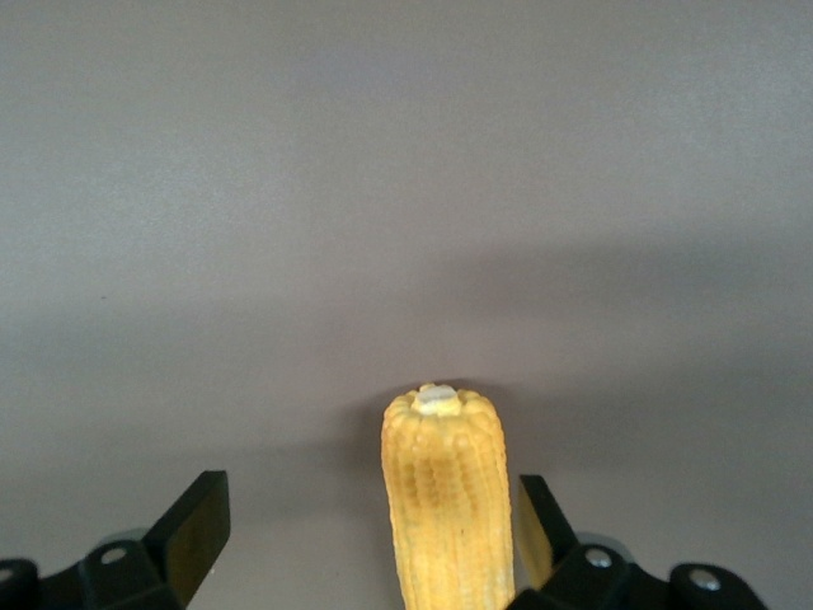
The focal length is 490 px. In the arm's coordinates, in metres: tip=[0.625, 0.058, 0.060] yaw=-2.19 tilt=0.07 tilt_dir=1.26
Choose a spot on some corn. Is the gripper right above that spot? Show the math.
Corn: at (441, 432)
Going straight down, the gripper lands at: (386, 449)
Offset right in the image ~ 0.021 m
Offset up in the image ~ 0.008 m
Image right, in the arm's axes = (cos(yaw), sin(yaw)) = (cos(-2.19), sin(-2.19)) = (-0.580, -0.814)
Image up, in the arm's axes = (-sin(yaw), cos(yaw)) = (0.814, -0.580)
Move = offset right * image right + offset up * image up = 0.021 * (-0.580, -0.814) + 0.008 * (0.814, -0.580) = (-0.006, -0.022) m
New position = tip + move = (0.625, 0.058) + (-0.006, -0.022) = (0.619, 0.036) m
Distance to move = sqrt((-0.006)**2 + (-0.022)**2) = 0.023 m
Lined up (within 0.02 m)? 0.023 >= 0.02, so no
